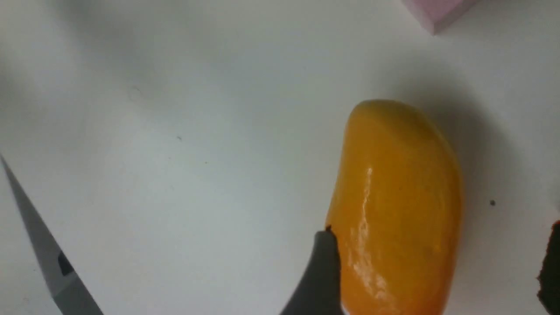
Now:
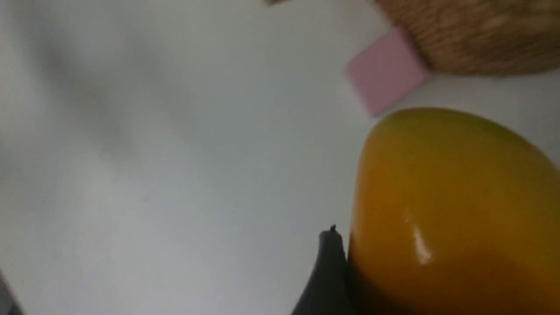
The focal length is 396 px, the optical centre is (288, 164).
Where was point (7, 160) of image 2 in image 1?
[50, 97]
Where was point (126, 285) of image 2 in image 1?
[173, 231]
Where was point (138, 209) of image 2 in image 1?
[185, 149]
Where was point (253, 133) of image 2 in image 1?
[314, 59]
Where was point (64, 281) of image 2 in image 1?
[110, 226]
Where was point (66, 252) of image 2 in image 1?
[111, 195]
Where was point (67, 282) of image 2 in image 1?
[112, 227]
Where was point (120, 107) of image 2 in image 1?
[165, 34]
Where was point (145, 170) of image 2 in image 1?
[192, 106]
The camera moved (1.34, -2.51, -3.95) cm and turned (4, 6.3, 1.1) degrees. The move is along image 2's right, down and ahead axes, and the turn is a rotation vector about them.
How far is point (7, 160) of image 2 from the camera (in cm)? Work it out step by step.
Match in image 1: (50, 97)
Lens distortion: small
Without the rotation = (50, 97) rotated by (-4, -6.3, -1.1) degrees = (-12, 126)
Shift in y = 126 - 160 = -34 px
Pixels from centre = 126 - 164 = -38 px
Depth = (focal length × move down - pixels from centre × move ahead) / shift = (396 × (-2.51) - (-38) × (-3.95)) / (-34) = (-993.96 - 150.1) / (-34) = -1144.06 / (-34) = 33.6 cm
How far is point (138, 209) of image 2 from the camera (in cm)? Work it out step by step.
Match in image 1: (185, 149)
Lens distortion: small
Without the rotation = (185, 149) rotated by (-4, -6.3, -1.1) degrees = (137, 179)
Shift in y = 179 - 209 = -30 px
Pixels from centre = 179 - 164 = 15 px
Depth = (focal length × move down - pixels from centre × move ahead) / shift = (396 × (-2.51) - 15 × (-3.95)) / (-30) = (-993.96 - (-59.25)) / (-30) = -934.71 / (-30) = 31.2 cm
